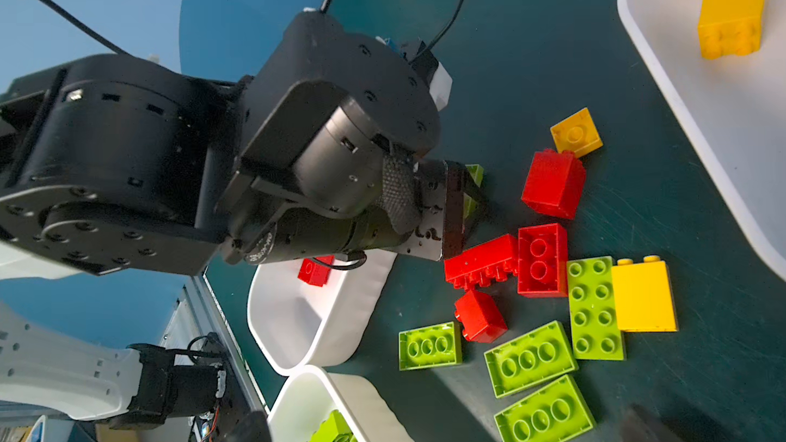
Question: what's the real distance the lime green lego @ x=527, y=361 to the yellow brick @ x=573, y=132
Reply in plain English.
Answer: The segment joining the lime green lego @ x=527, y=361 and the yellow brick @ x=573, y=132 has a length of 17.1 centimeters.

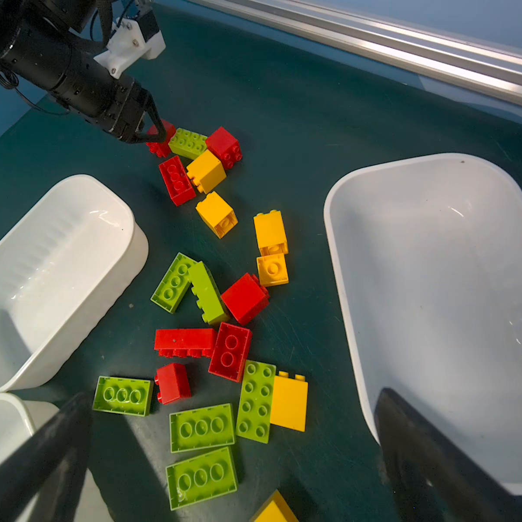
Question: what's the real distance the yellow lego @ x=290, y=388 to the lime green lego @ x=122, y=396
Reply in plain English.
Answer: The segment joining the yellow lego @ x=290, y=388 and the lime green lego @ x=122, y=396 has a length of 18.1 centimeters.

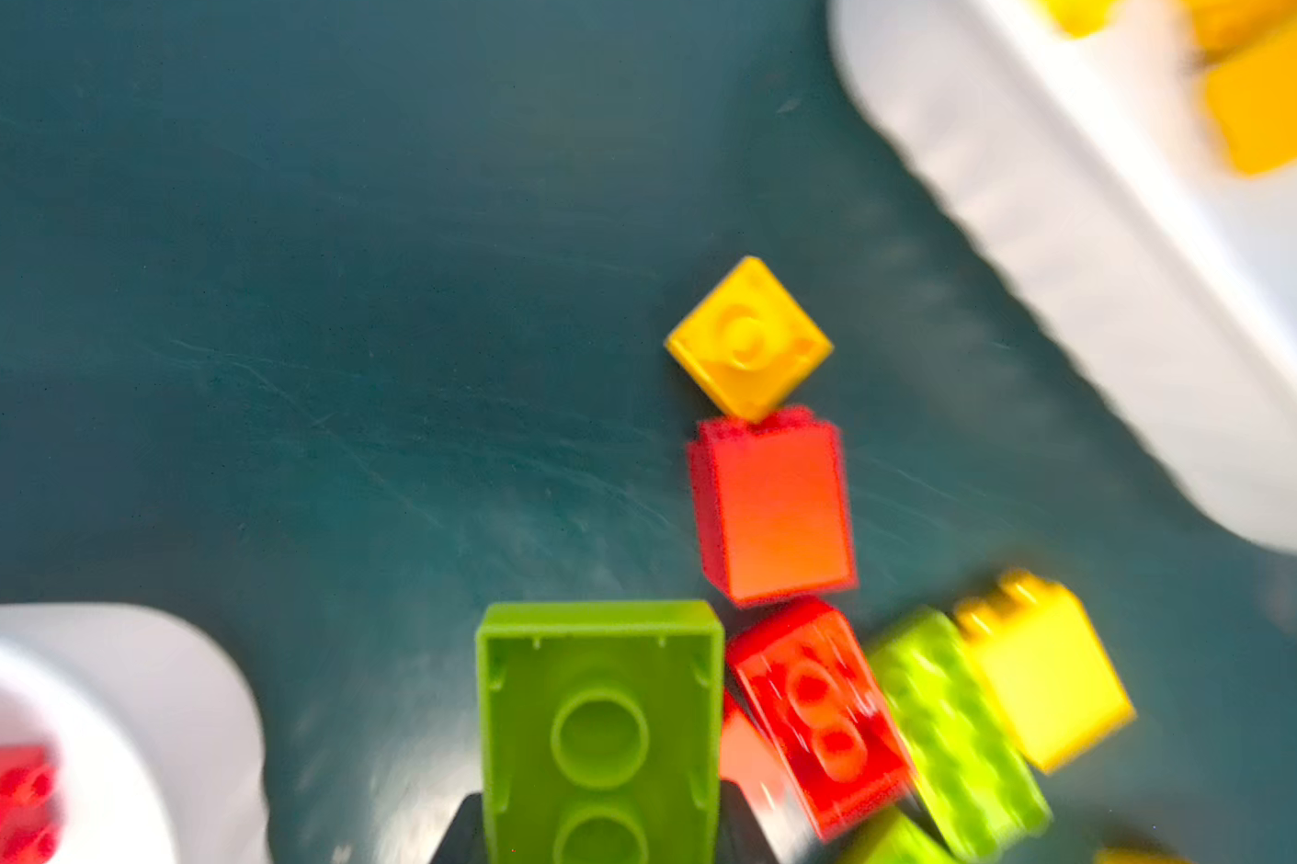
Question: what's the real distance the green brick @ x=600, y=678 to the lime green lego @ x=981, y=793
Reply in plain English.
Answer: The segment joining the green brick @ x=600, y=678 and the lime green lego @ x=981, y=793 has a length of 16.8 centimeters.

